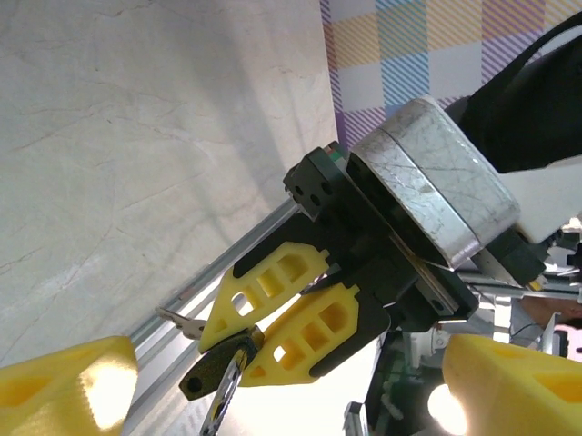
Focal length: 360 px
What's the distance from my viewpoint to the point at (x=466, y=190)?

8.7 cm

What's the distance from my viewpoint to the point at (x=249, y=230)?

43.8 cm

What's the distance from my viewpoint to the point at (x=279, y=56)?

49.7 cm

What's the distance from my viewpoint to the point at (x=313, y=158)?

14.9 cm

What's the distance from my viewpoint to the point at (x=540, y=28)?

56.9 cm

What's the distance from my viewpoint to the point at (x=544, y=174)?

9.7 cm

